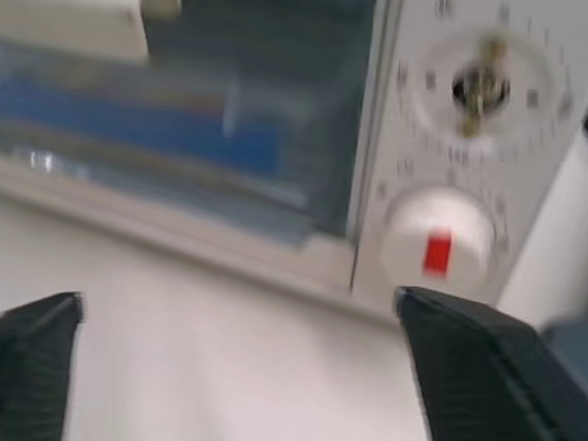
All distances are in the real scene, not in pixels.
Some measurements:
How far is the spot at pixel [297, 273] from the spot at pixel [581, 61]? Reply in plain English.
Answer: Estimated: 5.5 inches.
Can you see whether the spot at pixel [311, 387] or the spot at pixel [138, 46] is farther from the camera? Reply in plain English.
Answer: The spot at pixel [311, 387] sits farther back.
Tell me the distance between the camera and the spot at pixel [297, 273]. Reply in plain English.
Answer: Roughly 10.6 inches from the viewpoint.
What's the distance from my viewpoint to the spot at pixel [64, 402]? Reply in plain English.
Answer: About 3.4 inches.
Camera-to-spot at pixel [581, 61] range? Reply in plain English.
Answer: The spot at pixel [581, 61] sits about 6.6 inches away.
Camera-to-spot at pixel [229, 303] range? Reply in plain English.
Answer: 11.4 inches or so.
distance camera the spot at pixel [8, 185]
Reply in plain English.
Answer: 12.4 inches from the camera.
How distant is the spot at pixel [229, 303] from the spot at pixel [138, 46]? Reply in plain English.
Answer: Straight line: 5.5 inches.
